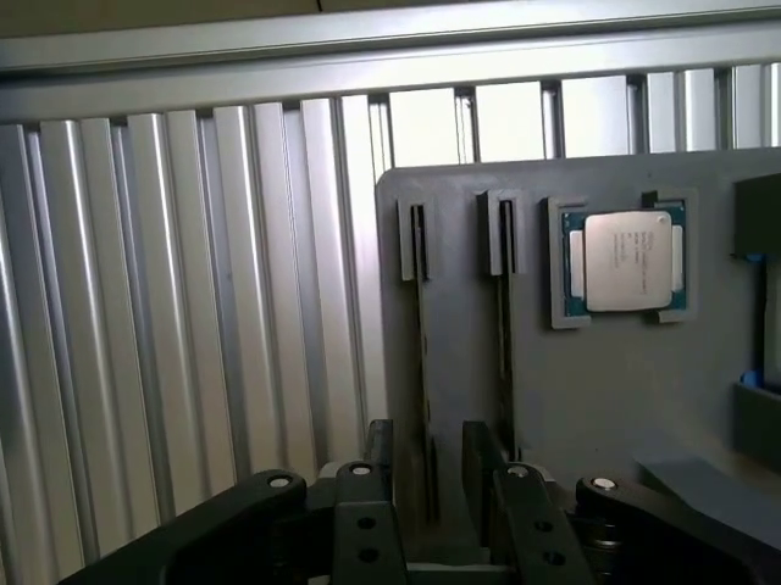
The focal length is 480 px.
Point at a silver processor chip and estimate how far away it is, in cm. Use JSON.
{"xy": [627, 244], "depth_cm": 20.3}
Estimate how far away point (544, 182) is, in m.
0.21
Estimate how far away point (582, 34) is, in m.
0.22
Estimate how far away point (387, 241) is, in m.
0.22
